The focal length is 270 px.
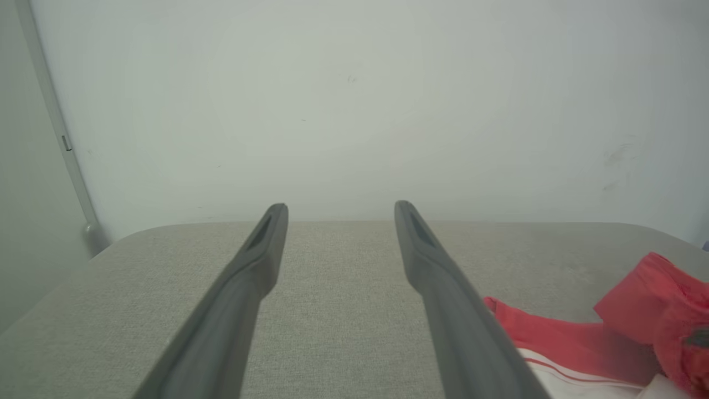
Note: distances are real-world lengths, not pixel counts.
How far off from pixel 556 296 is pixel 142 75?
33.25 inches

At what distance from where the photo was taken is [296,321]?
0.29 meters

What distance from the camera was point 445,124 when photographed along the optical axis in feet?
2.15

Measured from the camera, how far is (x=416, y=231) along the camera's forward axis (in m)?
0.09

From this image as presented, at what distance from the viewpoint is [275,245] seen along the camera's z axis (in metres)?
0.09

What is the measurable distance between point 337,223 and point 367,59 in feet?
1.18

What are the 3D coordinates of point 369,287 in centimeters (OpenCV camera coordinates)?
(1.8, 12.2, 33.8)

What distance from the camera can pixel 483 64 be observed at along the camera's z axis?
60.7 cm

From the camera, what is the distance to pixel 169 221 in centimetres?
71.4

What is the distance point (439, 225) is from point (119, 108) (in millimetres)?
742

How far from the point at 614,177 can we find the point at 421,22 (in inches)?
27.53

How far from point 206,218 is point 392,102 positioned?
55.8cm

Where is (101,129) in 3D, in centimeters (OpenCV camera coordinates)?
(-59.0, -13.8, 61.0)

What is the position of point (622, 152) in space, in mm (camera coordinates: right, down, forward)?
(738, -100, 717)

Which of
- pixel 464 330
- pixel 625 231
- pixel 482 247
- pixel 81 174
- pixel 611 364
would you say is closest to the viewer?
pixel 464 330

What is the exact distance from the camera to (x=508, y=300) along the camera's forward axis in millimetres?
325

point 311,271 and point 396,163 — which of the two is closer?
point 311,271

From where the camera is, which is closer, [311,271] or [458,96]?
[311,271]

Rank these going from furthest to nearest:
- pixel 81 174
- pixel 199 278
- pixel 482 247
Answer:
pixel 81 174 → pixel 482 247 → pixel 199 278

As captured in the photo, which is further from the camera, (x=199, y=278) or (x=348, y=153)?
(x=348, y=153)

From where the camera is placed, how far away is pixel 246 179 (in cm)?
67.8

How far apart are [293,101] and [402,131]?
0.26 metres

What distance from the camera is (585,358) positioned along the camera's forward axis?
9.63 inches
